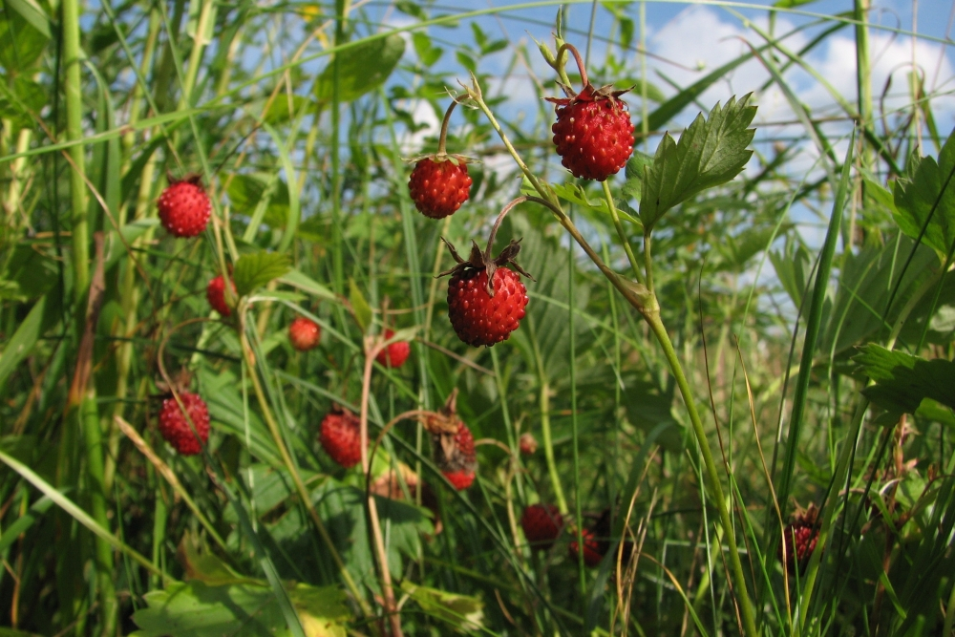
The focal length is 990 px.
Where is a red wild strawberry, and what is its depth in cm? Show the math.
Position in the image: (592, 129)
Opposite edges: (573, 47), (602, 180)
Apparent size = sqrt((602 - 573)**2 + (180 - 47)**2) = 136 px
Physical size ~ 1.8 cm
Depth = focal length * physical size / apparent size = 990 * 1.8 / 136 = 13.1 cm
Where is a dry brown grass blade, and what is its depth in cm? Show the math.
Position in the image: (88, 329)
Opposite edges: (74, 406), (101, 232)
Apparent size = sqrt((101 - 74)**2 + (406 - 232)**2) = 176 px
Physical size ~ 3.6 cm
Depth = focal length * physical size / apparent size = 990 * 3.6 / 176 = 20.2 cm
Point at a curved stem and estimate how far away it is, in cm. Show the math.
Position in the image: (621, 231)
Opposite edges: (603, 181), (650, 288)
Apparent size = sqrt((650 - 603)**2 + (288 - 181)**2) = 117 px
Physical size ~ 1.5 cm
Depth = focal length * physical size / apparent size = 990 * 1.5 / 117 = 12.7 cm
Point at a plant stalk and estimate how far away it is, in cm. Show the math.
Position in the image: (299, 477)
Opposite edges: (242, 331), (366, 614)
Apparent size = sqrt((366 - 242)**2 + (614 - 331)**2) = 309 px
Physical size ~ 5.8 cm
Depth = focal length * physical size / apparent size = 990 * 5.8 / 309 = 18.6 cm
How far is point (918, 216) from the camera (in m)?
0.148
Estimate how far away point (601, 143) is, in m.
0.130
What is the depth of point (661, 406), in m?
0.223
